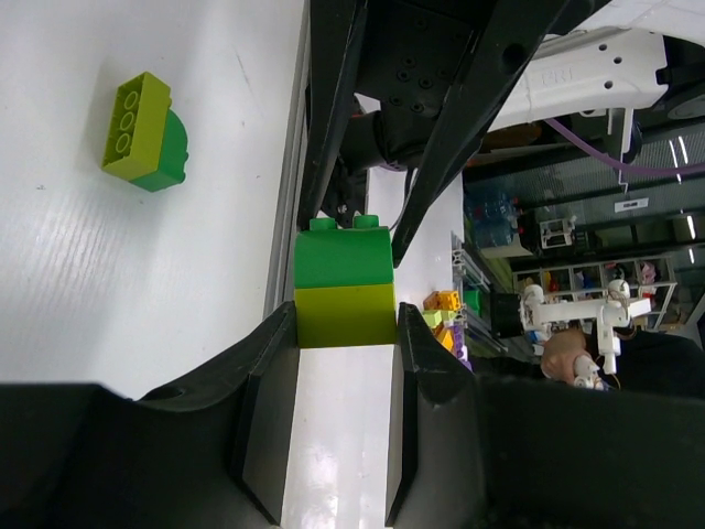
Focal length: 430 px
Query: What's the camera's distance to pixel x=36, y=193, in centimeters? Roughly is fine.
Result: 24cm.
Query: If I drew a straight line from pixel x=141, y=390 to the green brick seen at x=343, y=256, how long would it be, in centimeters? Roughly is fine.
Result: Approximately 21cm.
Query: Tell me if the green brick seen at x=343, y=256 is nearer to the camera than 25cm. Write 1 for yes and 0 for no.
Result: 1
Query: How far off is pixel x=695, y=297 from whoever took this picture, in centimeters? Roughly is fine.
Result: I'd estimate 486cm.
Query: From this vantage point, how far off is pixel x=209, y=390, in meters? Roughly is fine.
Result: Around 0.08m.
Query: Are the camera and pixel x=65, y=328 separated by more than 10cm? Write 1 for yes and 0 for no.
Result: 1
